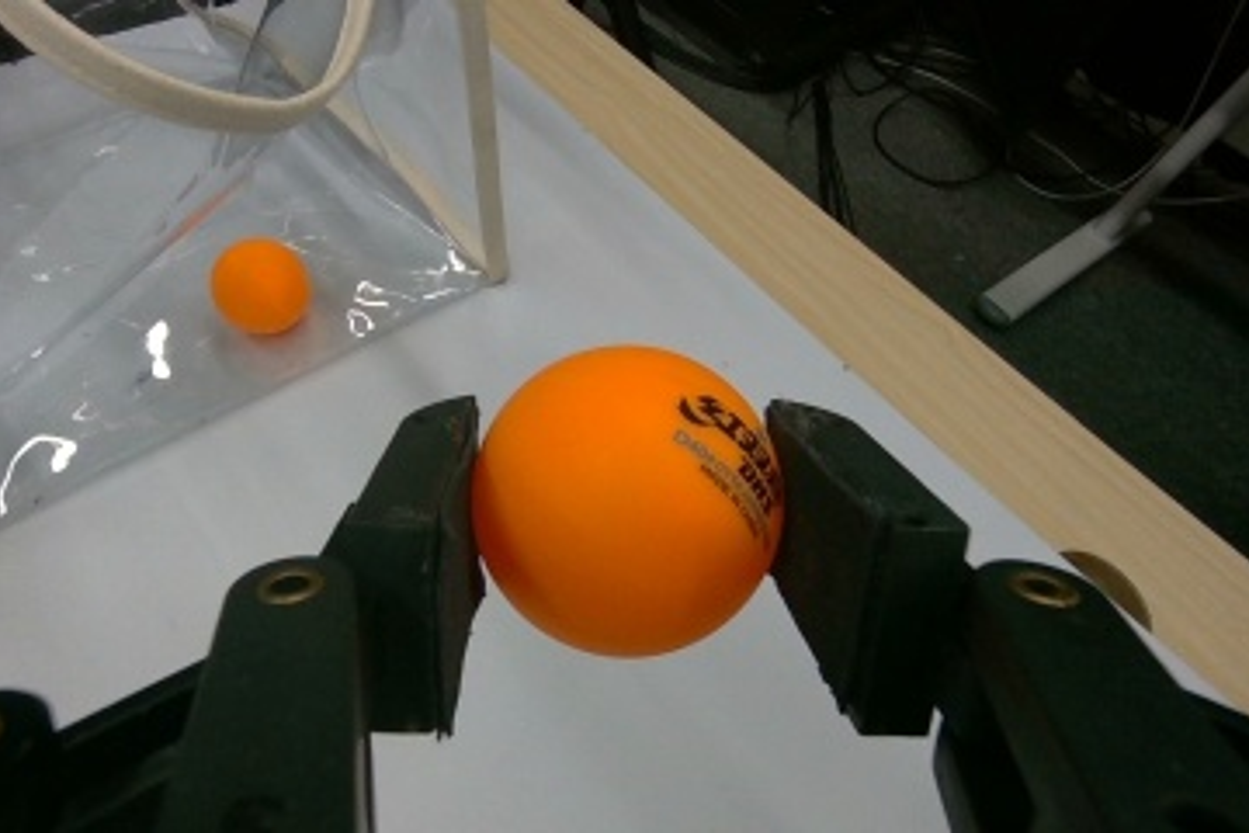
the orange ball at pixel (258, 275) span across (mm): 38
camera range to the bag (mm): 362
